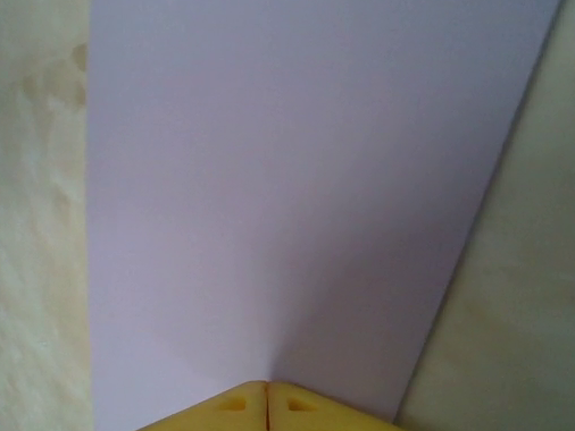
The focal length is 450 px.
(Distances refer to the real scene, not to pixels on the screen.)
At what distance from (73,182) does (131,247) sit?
0.114 ft

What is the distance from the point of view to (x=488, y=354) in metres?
0.067

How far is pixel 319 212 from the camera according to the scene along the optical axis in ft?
0.262

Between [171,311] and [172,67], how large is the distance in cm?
5.9

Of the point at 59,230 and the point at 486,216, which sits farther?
the point at 59,230

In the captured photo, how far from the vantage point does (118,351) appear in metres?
0.135

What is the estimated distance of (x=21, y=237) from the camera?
171mm

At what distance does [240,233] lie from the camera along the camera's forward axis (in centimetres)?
9.2

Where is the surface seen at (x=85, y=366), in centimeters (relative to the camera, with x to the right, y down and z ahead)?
(-7.4, 5.5, 15.6)

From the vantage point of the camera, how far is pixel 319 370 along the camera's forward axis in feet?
0.282

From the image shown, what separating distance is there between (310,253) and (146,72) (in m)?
0.058

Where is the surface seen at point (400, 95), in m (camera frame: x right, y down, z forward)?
(0.017, -0.018, 0.068)

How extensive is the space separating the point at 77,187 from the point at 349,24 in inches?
3.90

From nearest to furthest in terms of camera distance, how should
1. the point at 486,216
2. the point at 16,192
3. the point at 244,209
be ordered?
the point at 486,216 → the point at 244,209 → the point at 16,192

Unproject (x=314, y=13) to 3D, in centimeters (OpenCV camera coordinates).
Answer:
(0.4, -3.3, 7.4)

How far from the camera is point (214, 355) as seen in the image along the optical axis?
0.104 metres

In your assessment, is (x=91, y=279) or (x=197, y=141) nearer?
(x=197, y=141)

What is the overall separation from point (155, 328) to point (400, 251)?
0.075m

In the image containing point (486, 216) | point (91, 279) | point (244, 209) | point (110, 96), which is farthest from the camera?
point (91, 279)

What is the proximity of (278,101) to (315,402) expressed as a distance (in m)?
0.054

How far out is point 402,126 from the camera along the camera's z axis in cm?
6.8

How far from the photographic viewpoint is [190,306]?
0.106 meters
